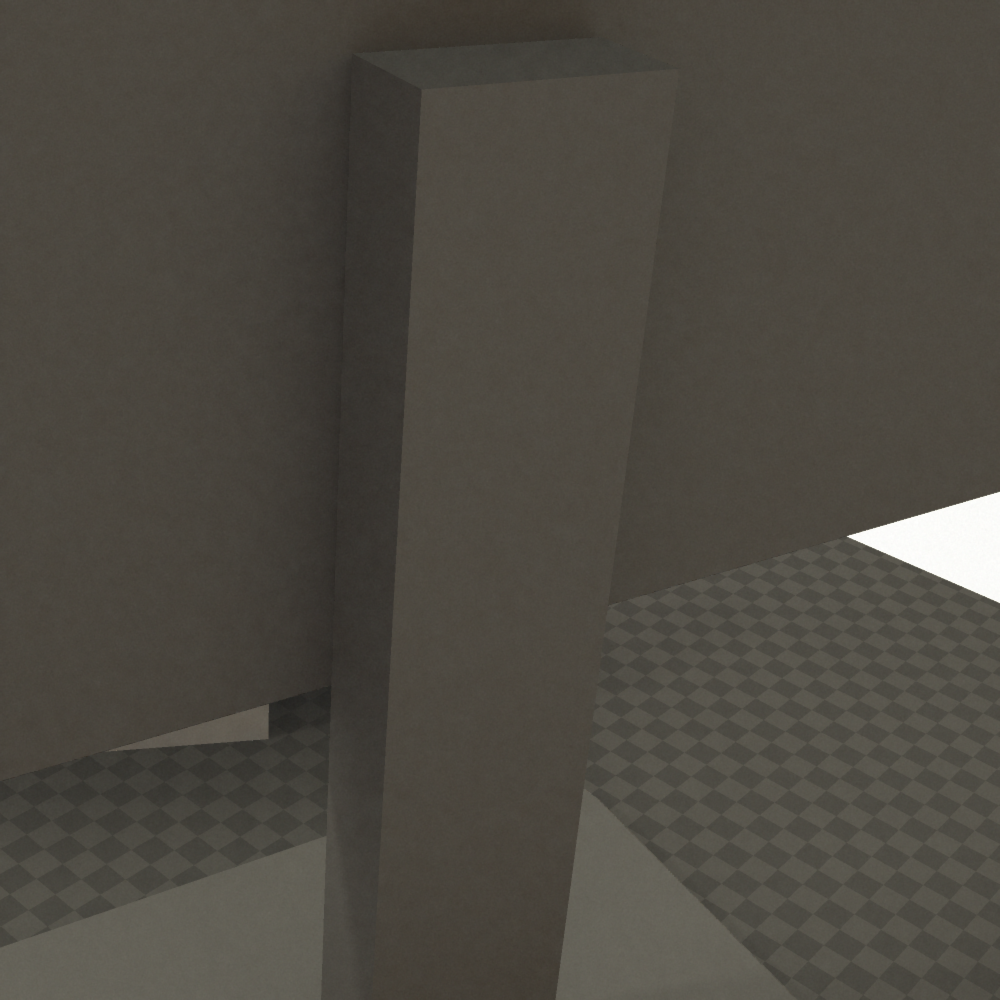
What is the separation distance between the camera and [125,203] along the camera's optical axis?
0.894 ft

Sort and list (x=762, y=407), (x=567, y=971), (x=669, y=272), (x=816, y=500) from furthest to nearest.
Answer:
(x=567, y=971) → (x=816, y=500) → (x=762, y=407) → (x=669, y=272)

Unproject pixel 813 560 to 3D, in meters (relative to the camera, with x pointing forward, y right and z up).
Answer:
(0.695, 0.139, -0.027)

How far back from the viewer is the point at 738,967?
46.3cm

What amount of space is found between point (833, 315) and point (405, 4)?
5.83 inches

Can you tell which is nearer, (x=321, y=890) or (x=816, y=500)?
(x=816, y=500)

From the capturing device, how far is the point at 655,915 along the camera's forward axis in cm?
47.9

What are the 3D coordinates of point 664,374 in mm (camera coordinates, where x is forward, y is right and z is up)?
(363, 38, 29)

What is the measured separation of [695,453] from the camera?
381mm

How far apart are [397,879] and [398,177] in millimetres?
160

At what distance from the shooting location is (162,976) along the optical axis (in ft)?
1.452

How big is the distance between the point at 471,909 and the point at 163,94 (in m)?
0.202

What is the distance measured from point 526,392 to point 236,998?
221mm

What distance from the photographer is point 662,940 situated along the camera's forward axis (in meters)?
0.470

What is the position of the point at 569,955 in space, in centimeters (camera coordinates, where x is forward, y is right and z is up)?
(46.2, 2.0, -13.4)

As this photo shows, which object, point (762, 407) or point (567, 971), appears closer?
point (762, 407)

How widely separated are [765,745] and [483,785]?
24.5 centimetres

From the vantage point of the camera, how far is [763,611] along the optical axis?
65.5 cm

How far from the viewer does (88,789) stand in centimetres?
52.4

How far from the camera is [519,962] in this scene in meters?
0.391

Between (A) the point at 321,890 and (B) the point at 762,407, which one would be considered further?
(A) the point at 321,890

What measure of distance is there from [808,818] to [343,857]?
0.229 m

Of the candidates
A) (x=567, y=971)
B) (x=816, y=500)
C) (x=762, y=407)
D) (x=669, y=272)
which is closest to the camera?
(x=669, y=272)
